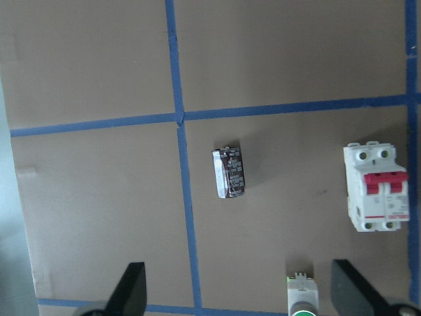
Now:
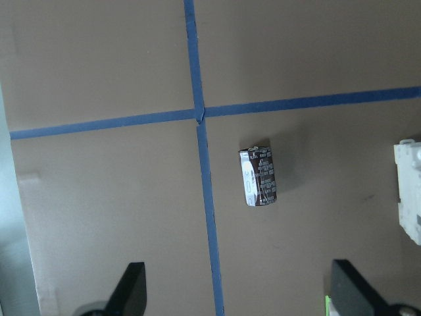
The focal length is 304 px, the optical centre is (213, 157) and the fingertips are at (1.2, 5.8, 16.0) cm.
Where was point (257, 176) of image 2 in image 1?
[227, 172]
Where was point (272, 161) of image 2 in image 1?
[241, 160]
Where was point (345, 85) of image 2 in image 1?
[303, 96]
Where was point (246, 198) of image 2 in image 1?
[218, 191]
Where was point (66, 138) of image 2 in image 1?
[61, 136]
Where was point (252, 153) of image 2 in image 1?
[223, 152]
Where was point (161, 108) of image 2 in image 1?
[146, 112]
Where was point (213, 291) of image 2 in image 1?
[191, 274]
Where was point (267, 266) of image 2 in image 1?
[237, 251]
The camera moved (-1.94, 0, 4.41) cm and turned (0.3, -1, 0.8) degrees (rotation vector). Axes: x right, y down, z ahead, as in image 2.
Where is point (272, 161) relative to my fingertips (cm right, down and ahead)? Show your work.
In image 1: (241, 160)
Lens distortion: small
With the camera's turn undone = (241, 160) rotated by (-0.3, 1, -0.8) degrees = (246, 161)
Disparity in x = 246 - 272 = -26 px
Pixels from centre = 246 - 213 = 33 px
Depth = (focal length * move right - pixels from centre * move ahead) / disparity = (304 * (-1.94) - 33 * 4.41) / (-26) = (-589.76 - 145.53) / (-26) = -735.29 / (-26) = 28.3 cm
Right of the camera = (x - centre x) * depth / focal length = (272 - 213) * 28.3 / 304 = 5.5 cm
Down from the camera = (y - centre y) * depth / focal length = (161 - 157) * 28.3 / 304 = 0.4 cm
Offset = (right, down, depth) - fingertips = (5.5, 0.4, 28.3) - (1.2, 5.8, 16.0) = (4.3, -5.4, 12.3) cm
If I closed now, would that point be between the fingertips? no
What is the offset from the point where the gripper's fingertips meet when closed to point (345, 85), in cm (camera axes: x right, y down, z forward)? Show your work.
In image 1: (303, 96)
Lens distortion: small
With the camera's turn undone = (303, 96) rotated by (-0.3, 1, -0.8) degrees = (308, 96)
Disparity in x = 308 - 345 = -37 px
Pixels from centre = 308 - 213 = 95 px
Depth = (focal length * move right - pixels from centre * move ahead) / disparity = (304 * (-1.94) - 95 * 4.41) / (-37) = (-589.76 - 418.95) / (-37) = -1008.71 / (-37) = 27.3 cm
Right of the camera = (x - centre x) * depth / focal length = (345 - 213) * 27.3 / 304 = 11.9 cm
Down from the camera = (y - centre y) * depth / focal length = (85 - 157) * 27.3 / 304 = -6.5 cm
Offset = (right, down, depth) - fingertips = (11.9, -6.5, 27.3) - (1.2, 5.8, 16.0) = (10.7, -12.3, 11.3) cm
If I closed now, would that point be between the fingertips? no
